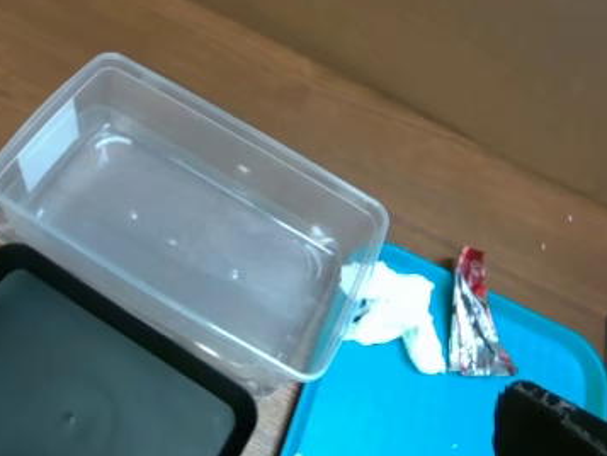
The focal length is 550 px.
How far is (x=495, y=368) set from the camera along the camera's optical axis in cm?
59.2

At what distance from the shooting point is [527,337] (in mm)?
635

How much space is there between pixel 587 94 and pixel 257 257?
1.318ft

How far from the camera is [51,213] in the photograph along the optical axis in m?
0.51

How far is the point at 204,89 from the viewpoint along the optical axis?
643mm

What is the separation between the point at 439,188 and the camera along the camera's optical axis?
0.69m

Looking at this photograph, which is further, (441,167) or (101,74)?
(441,167)

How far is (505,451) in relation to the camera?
0.10 m

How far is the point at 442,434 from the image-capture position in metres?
0.55

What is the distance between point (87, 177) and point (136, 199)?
0.181 feet

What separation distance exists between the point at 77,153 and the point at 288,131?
0.802 ft

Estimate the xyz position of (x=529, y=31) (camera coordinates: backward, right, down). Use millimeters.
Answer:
(-596, 232, -205)

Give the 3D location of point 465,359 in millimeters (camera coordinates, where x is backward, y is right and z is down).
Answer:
(-584, 160, 132)

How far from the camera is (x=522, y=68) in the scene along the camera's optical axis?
0.64 metres

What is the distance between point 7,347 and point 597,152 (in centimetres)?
67.7

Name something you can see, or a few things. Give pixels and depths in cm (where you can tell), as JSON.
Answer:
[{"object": "matte black tray", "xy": [63, 409], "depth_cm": 44.6}, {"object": "clear tub", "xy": [182, 223]}]

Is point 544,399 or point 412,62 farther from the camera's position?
point 412,62

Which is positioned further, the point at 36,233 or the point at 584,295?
the point at 584,295
